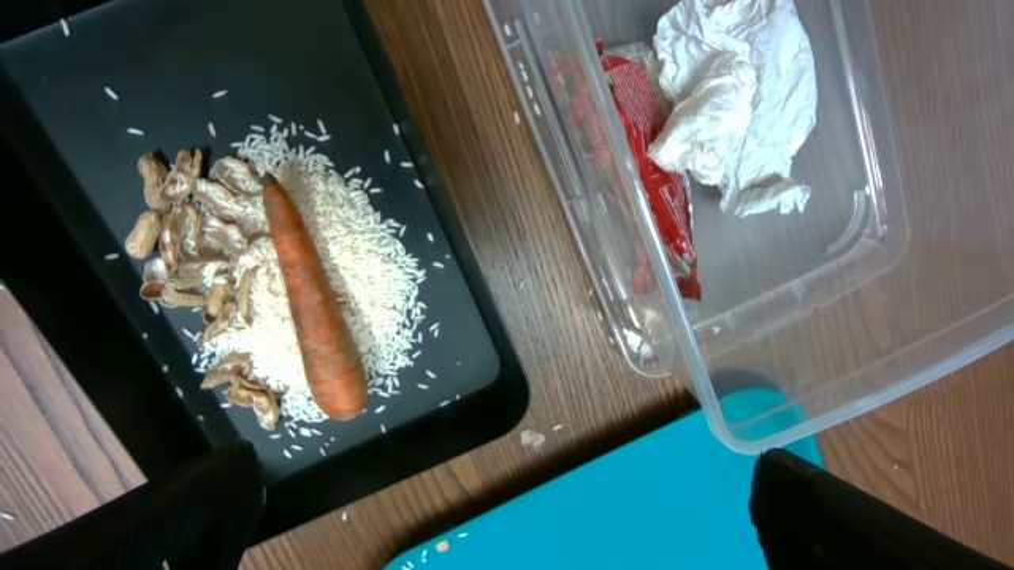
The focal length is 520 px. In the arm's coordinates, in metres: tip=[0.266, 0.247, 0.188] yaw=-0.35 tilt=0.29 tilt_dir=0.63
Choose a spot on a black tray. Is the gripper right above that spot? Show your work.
Black tray: at (95, 113)
Going straight down, the gripper lands at: (449, 272)
Offset right in the image: about -0.164 m
Offset up in the image: about 0.080 m
Image right, in the arm's axes = (cos(yaw), sin(yaw)) = (cos(-0.35), sin(-0.35)) = (0.939, -0.343)
Image up, in the arm's axes = (-sin(yaw), cos(yaw)) = (0.343, 0.939)
Move = offset right * image right + offset up * image up = -0.164 * (0.939, -0.343) + 0.080 * (0.343, 0.939) = (-0.127, 0.131) m
Target = tip + move = (0.266, 0.247) + (-0.127, 0.131) = (0.139, 0.378) m
Distance to move = sqrt((-0.127)^2 + 0.131^2) = 0.182 m
Lined up (within 0.02 m)? 0.182 >= 0.02, so no
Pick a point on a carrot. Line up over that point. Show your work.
Carrot: at (312, 317)
Going straight down, the gripper lands at: (449, 272)
Offset right in the image: about -0.068 m
Offset up in the image: about -0.016 m
Image right, in the arm's axes = (cos(yaw), sin(yaw)) = (cos(-0.35), sin(-0.35)) = (0.939, -0.343)
Image up, in the arm's axes = (-sin(yaw), cos(yaw)) = (0.343, 0.939)
Move = offset right * image right + offset up * image up = -0.068 * (0.939, -0.343) + (-0.016) * (0.343, 0.939) = (-0.069, 0.008) m
Target = tip + move = (0.266, 0.247) + (-0.069, 0.008) = (0.197, 0.255) m
Distance to move = sqrt((-0.069)^2 + 0.008^2) = 0.069 m
Lined up before moving (within 0.02 m)? 0.069 >= 0.02, so no
